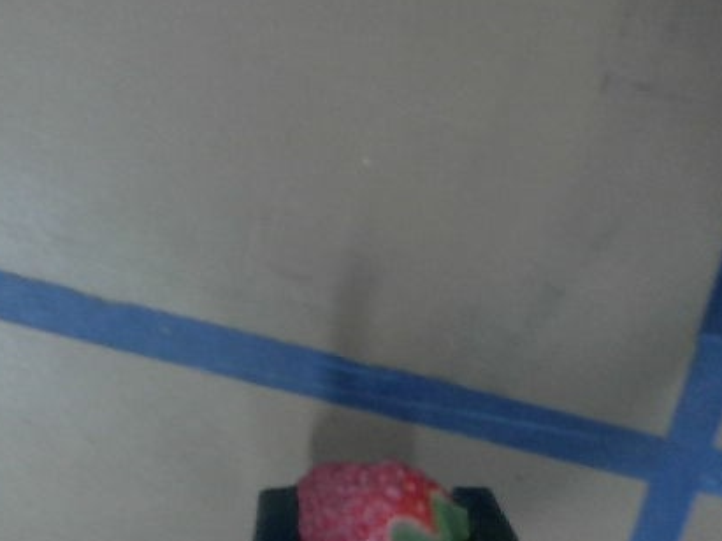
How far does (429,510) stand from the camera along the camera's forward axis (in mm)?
133

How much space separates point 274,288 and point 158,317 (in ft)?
0.076

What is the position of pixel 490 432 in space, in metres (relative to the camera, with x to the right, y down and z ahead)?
(0.026, 0.032, 0.165)

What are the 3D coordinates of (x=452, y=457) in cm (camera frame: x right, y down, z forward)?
(1.8, 3.7, 16.6)

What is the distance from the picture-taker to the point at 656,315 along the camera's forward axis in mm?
161

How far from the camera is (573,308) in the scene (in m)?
0.160

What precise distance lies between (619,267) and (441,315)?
3.5cm

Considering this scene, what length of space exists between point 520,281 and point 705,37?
55mm

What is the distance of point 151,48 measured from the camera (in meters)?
0.145

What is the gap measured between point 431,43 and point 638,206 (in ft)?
0.163

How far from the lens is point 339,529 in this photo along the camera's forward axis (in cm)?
13.1

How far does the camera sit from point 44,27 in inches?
5.65

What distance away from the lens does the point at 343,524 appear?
0.431ft

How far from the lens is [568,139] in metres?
0.152

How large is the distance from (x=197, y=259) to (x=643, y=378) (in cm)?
9.0

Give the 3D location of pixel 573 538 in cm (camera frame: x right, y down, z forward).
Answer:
(4.3, 5.5, 17.1)

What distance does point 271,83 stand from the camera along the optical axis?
0.148 meters
